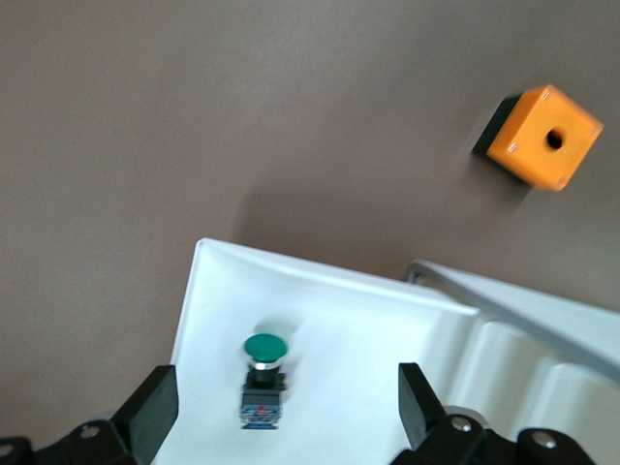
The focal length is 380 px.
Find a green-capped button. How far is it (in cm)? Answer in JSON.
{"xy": [265, 348], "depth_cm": 32.7}
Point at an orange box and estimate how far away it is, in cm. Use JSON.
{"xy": [545, 138], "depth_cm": 36.8}
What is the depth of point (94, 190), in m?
0.371
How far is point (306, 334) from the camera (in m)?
0.352
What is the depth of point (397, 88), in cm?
39.4
